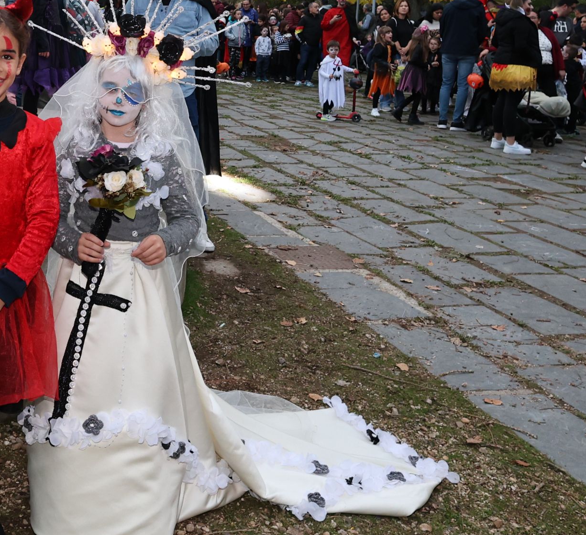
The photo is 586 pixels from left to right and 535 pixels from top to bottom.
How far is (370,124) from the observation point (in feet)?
41.7

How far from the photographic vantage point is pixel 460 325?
16.8 ft

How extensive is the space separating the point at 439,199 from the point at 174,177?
5427mm

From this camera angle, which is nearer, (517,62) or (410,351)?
(410,351)

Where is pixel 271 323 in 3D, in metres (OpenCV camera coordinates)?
(-0.12, 0.30, 4.89)

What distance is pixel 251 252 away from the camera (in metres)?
6.09

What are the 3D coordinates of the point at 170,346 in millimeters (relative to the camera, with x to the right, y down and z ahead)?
(-397, 257, 2891)

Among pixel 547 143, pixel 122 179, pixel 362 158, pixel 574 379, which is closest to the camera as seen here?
pixel 122 179

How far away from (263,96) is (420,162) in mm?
6535

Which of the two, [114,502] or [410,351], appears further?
[410,351]

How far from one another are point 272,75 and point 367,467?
16.9 m

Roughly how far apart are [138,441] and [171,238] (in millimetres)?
655

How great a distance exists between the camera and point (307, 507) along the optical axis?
3.14 meters

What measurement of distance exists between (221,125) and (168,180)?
8958mm

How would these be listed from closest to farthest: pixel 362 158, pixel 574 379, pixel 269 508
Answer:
1. pixel 269 508
2. pixel 574 379
3. pixel 362 158

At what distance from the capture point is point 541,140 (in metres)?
12.2

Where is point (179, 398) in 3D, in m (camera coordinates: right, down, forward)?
(-0.37, 0.43, 2.92)

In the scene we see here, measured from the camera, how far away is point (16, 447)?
3.42 m

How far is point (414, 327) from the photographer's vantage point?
16.5 feet

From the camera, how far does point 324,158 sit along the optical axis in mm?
9776

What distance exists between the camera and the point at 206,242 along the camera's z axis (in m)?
3.27

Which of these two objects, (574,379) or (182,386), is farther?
(574,379)

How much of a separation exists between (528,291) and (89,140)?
143 inches
